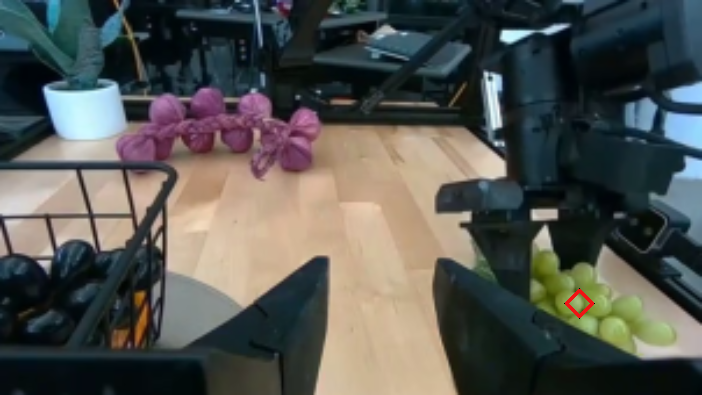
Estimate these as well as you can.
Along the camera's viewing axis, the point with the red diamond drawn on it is 11.4 inches out.
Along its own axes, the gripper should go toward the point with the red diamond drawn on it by 6.4 inches to the right and 4.3 inches down.
